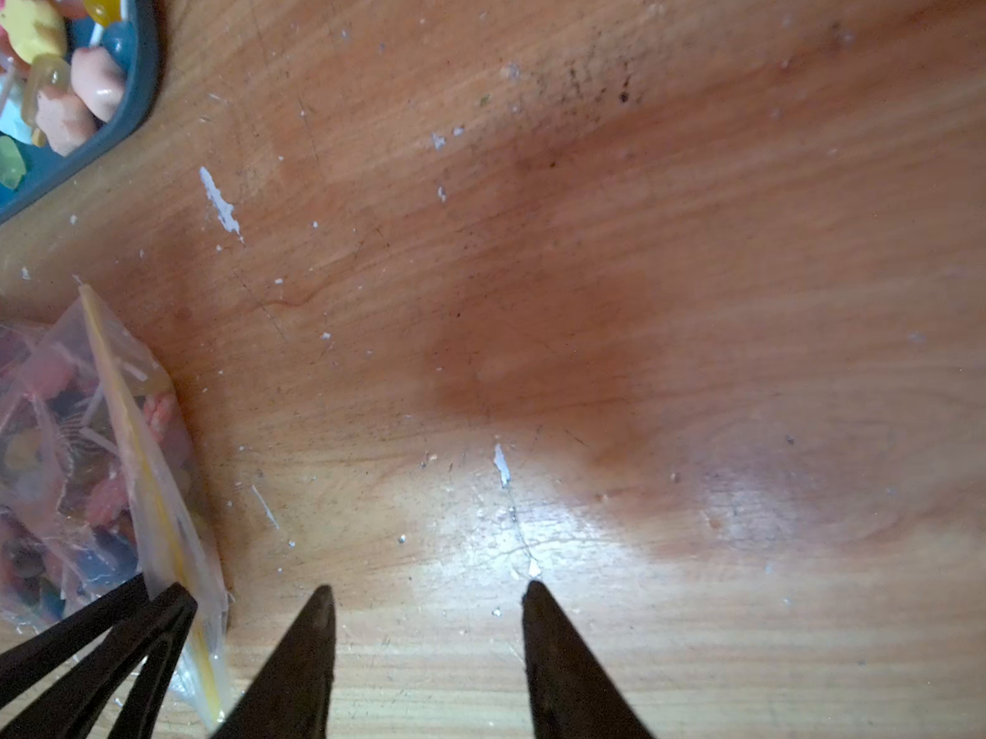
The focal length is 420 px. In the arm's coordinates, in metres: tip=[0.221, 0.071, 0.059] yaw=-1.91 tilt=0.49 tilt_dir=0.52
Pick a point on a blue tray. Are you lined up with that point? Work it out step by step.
Blue tray: pixel (49, 172)
Going straight down, the gripper lands at: (490, 507)
Offset right in the image ≈ -0.192 m
Offset up in the image ≈ 0.112 m
Image right, in the arm's axes = (cos(yaw), sin(yaw)) = (cos(-1.91), sin(-1.91)) = (-0.333, -0.943)
Image up, in the arm's axes = (-sin(yaw), cos(yaw)) = (0.943, -0.333)
Move = offset right × image right + offset up × image up = -0.192 × (-0.333, -0.943) + 0.112 × (0.943, -0.333) = (0.170, 0.144) m
Goal = tip + move = (0.221, 0.071) + (0.170, 0.144) = (0.391, 0.215) m
Length of the move = √(0.170² + 0.144²) = 0.223 m
Lined up (within 0.02 m)? 0.223 ≥ 0.02, so no
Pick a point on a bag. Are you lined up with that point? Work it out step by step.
Bag: pixel (53, 389)
Going straight down, the gripper lands at: (490, 507)
Offset right in the image ≈ -0.204 m
Offset up in the image ≈ 0.023 m
Image right, in the arm's axes = (cos(yaw), sin(yaw)) = (cos(-1.91), sin(-1.91)) = (-0.333, -0.943)
Image up, in the arm's axes = (-sin(yaw), cos(yaw)) = (0.943, -0.333)
Move = offset right × image right + offset up × image up = -0.204 × (-0.333, -0.943) + 0.023 × (0.943, -0.333) = (0.090, 0.185) m
Goal = tip + move = (0.221, 0.071) + (0.090, 0.185) = (0.311, 0.256) m
Length of the move = √(0.090² + 0.185²) = 0.206 m
Lined up (within 0.02 m)? 0.206 ≥ 0.02, so no
